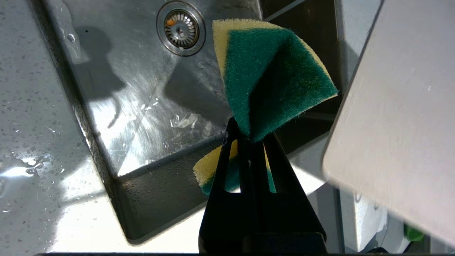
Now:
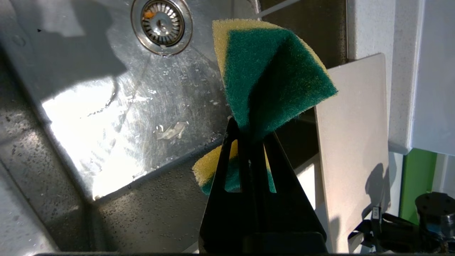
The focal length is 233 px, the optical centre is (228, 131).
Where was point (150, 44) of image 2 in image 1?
[171, 46]
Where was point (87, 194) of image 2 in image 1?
[113, 170]
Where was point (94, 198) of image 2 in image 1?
[118, 175]
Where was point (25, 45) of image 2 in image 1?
[74, 42]
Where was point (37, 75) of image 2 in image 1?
[81, 65]
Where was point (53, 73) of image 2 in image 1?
[93, 65]
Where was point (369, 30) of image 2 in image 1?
[357, 32]
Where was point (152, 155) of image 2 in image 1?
[168, 141]
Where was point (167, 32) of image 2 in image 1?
[184, 37]
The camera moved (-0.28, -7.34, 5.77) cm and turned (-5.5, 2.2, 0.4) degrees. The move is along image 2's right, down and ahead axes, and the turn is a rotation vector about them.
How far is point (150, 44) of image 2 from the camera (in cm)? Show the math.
Same point in image 1: (171, 46)
Lens distortion: small
Corrected for the turn = (171, 46) rotated by (5.5, -2.2, -0.4) degrees = (158, 19)
Parallax in y = 19 - 44 = -25 px
Pixels from centre = 19 - 131 = -112 px
Depth = (focal length * move down - pixels from centre * move ahead) / parallax = (233 * (-7.34) - (-112) * 5.77) / (-25) = (-1710.22 - (-646.24)) / (-25) = -1063.98 / (-25) = 42.6 cm
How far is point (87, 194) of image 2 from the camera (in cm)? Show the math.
Same point in image 1: (113, 170)
Lens distortion: small
Corrected for the turn = (113, 170) rotated by (5.5, -2.2, -0.4) degrees = (103, 149)
Parallax in y = 149 - 194 = -45 px
Pixels from centre = 149 - 131 = 18 px
Depth = (focal length * move down - pixels from centre * move ahead) / parallax = (233 * (-7.34) - 18 * 5.77) / (-45) = (-1710.22 - 103.86) / (-45) = -1814.08 / (-45) = 40.3 cm
